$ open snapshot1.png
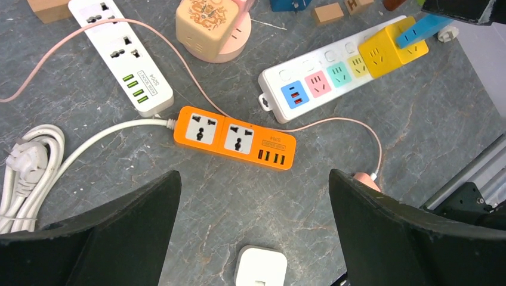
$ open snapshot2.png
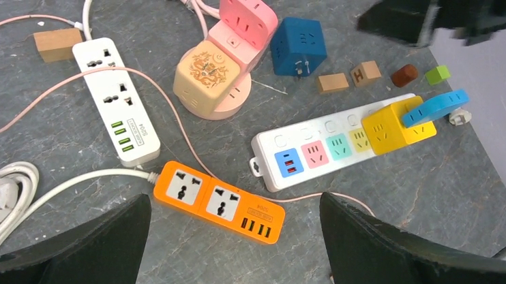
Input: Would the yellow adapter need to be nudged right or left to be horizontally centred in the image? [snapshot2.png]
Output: left
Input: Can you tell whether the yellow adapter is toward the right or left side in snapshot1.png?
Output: right
